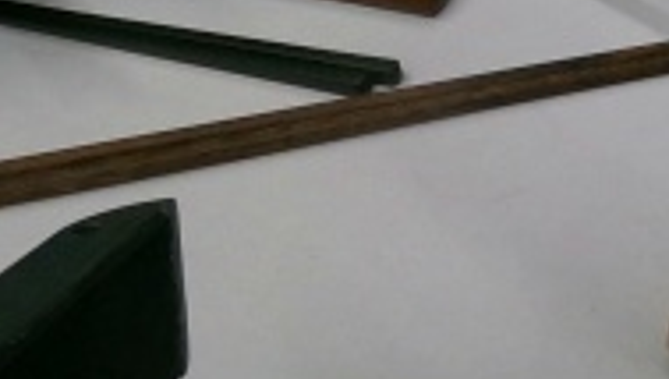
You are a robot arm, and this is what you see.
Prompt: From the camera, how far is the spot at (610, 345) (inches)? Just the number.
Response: 6.0

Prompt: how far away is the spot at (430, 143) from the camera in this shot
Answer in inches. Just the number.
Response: 8.0

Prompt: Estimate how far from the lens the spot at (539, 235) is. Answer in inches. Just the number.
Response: 6.9

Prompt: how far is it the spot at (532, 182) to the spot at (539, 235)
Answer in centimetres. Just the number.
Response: 1.7

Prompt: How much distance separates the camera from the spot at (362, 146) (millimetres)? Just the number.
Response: 210

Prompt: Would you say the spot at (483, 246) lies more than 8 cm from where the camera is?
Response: Yes.

